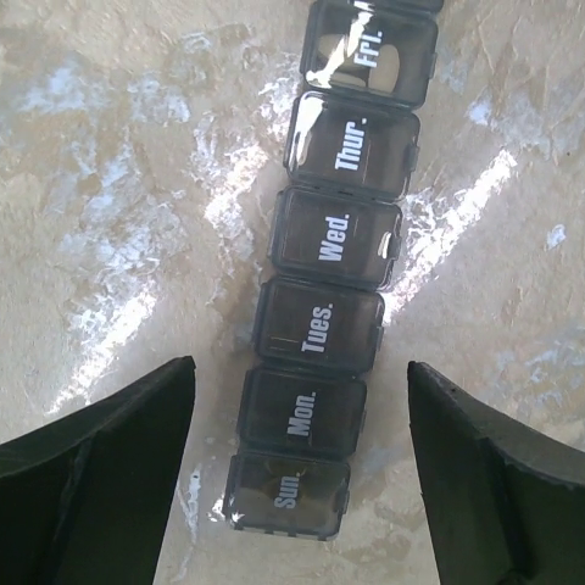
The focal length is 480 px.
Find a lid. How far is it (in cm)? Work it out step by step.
Position in the image: (355, 145)
Opposite edges: (290, 133), (416, 159)
Size in the image = √((416 − 290)² + (159 − 133)²) = 129 px
True size ≈ 4.0 cm
Depth = focal length × true size ÷ size in the image = 480 × 4.0 ÷ 129 = 14.9 cm
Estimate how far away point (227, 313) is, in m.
0.169
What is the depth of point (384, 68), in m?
0.150
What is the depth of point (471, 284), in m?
0.176
